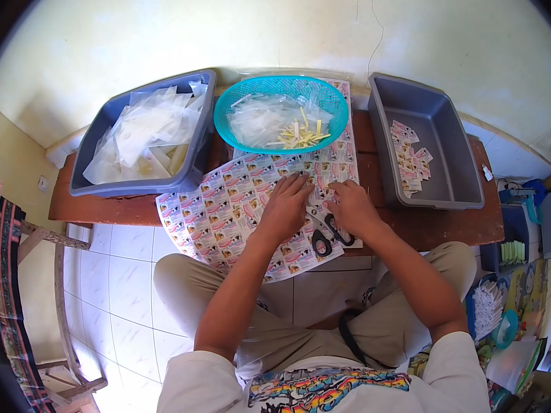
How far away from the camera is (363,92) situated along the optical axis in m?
0.553

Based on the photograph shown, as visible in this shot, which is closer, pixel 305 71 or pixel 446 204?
pixel 446 204

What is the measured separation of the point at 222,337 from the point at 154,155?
0.435 m

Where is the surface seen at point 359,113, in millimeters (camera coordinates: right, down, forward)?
(256, -290, 570)

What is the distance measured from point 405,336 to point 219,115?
0.659m

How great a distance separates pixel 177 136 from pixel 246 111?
18.2 cm

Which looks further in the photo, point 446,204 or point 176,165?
point 176,165

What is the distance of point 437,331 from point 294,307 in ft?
1.757

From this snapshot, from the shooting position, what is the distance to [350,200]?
37.9 cm

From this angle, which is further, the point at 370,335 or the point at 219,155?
the point at 219,155

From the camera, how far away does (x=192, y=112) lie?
0.472 meters

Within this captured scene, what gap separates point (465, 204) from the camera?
0.356 m

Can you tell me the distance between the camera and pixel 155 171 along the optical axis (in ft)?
1.486

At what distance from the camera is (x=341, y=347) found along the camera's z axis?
1.267ft

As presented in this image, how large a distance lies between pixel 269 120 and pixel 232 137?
0.325 feet

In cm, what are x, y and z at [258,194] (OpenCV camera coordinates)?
(-4.0, -2.8, 50.5)

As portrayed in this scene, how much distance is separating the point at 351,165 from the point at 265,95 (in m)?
0.298

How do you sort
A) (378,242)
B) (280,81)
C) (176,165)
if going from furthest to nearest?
(280,81), (176,165), (378,242)

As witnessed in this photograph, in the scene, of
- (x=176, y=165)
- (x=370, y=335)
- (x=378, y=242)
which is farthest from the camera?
(x=176, y=165)

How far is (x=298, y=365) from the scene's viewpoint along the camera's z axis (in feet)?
1.134

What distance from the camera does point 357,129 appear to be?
550 millimetres

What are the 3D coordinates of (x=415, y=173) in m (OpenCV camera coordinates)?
(0.386, -0.095, 0.488)

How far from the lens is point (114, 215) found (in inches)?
21.20
